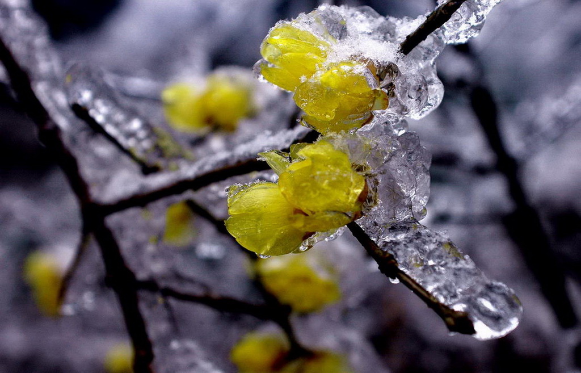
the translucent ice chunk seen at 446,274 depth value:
8.5 centimetres.
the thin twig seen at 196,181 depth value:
11.0 centimetres.
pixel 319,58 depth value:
8.4 centimetres.
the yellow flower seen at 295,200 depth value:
8.1 centimetres.
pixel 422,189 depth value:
9.0 centimetres.
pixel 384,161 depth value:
8.7 centimetres.
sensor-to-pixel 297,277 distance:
15.8 centimetres.
